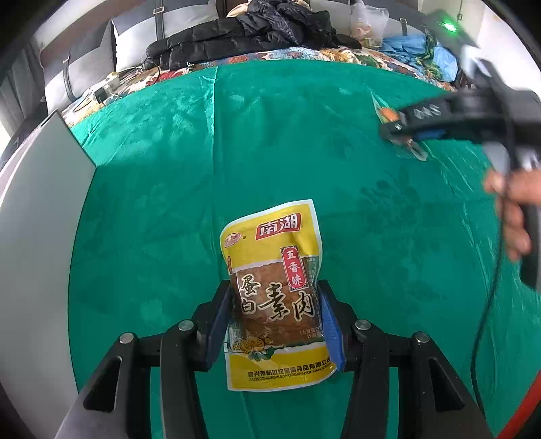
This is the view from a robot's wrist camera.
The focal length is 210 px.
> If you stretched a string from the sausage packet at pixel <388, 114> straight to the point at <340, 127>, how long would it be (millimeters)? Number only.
65
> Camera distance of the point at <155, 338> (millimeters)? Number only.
72
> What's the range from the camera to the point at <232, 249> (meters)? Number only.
0.126
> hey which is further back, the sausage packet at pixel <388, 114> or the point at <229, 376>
sausage packet at pixel <388, 114>
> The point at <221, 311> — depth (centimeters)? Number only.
9.1
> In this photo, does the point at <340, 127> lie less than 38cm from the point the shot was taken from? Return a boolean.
True
